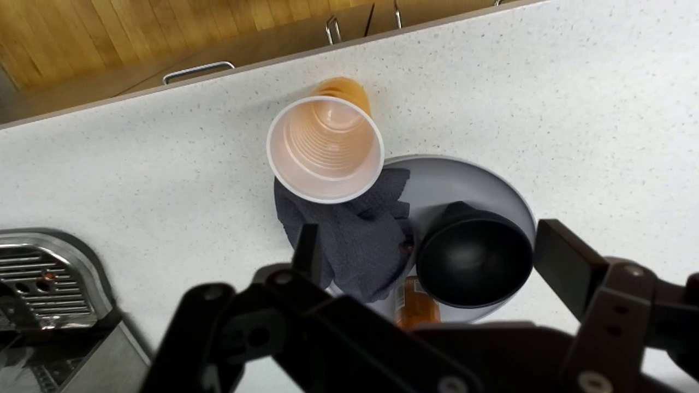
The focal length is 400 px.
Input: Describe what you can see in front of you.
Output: A gray plate sits on a speckled white counter, with a black bowl, a crumpled dark gray cloth and a partly hidden orange-brown object on or around it. An orange plastic cup with a pale inside stands next to the cloth. Part of a metal sink is at the left, and my black gripper is in the foreground.
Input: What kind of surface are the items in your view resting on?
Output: A speckled white countertop
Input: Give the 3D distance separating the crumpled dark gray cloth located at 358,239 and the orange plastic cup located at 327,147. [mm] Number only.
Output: 97
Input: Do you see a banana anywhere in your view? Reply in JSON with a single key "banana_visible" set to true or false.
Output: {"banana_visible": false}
